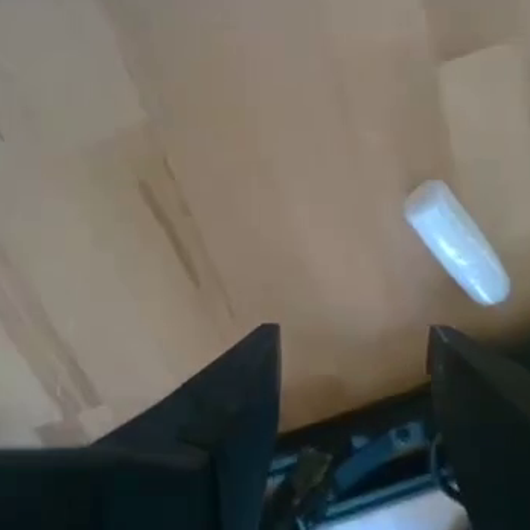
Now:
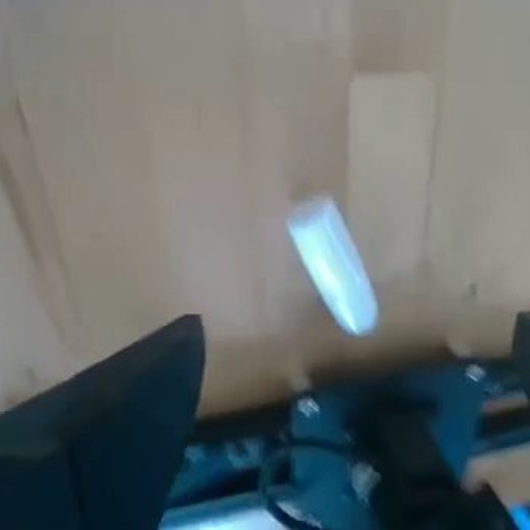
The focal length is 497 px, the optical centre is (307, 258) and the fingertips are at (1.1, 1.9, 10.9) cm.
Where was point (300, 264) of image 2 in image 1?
[425, 248]
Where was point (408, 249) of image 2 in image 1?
[529, 214]
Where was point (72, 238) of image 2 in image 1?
[225, 264]
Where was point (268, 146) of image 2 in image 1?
[374, 147]
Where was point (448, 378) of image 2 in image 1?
out of view
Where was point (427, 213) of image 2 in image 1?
out of view
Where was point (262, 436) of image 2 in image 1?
[423, 419]
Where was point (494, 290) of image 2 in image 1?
out of view
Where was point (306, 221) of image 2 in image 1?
[423, 207]
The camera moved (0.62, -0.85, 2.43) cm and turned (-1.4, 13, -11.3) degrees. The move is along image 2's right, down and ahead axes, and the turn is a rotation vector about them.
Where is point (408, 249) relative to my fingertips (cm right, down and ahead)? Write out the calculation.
Same point in image 1: (529, 214)
Lens distortion: small
With the camera's turn undone = (529, 214) rotated by (1.4, -13, 11.3) degrees = (410, 236)
Parallax in y = 236 - 249 = -13 px
Pixels from centre = 236 - 258 = -22 px
Depth = (focal length * move down - pixels from centre * move ahead) / parallax = (497 * (-0.85) - (-22) * 2.43) / (-13) = (-422.45 - (-53.46)) / (-13) = -368.99 / (-13) = 28.4 cm
Right of the camera = (x - centre x) * depth / focal length = (408 - 307) * 28.4 / 497 = 5.8 cm
Down from the camera = (y - centre y) * depth / focal length = (249 - 258) * 28.4 / 497 = -0.5 cm
Offset = (right, down, depth) - fingertips = (5.8, -0.5, 28.4) - (1.1, 1.9, 10.9) = (4.7, -2.4, 17.5) cm
Between the fingers? no
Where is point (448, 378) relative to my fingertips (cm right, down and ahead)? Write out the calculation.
Same point in image 1: out of view, so can't triangulate
Depth by eye ~ 30.0 cm
Right of the camera = (x - centre x) * depth / focal length = (448 - 307) * 30.0 / 497 = 8.5 cm
Down from the camera = (y - centre y) * depth / focal length = (378 - 258) * 30.0 / 497 = 7.2 cm
Offset = (right, down, depth) - fingertips = (8.5, 7.2, 30.0) - (1.1, 1.9, 10.9) = (7.4, 5.3, 19.1) cm
Between the fingers? no
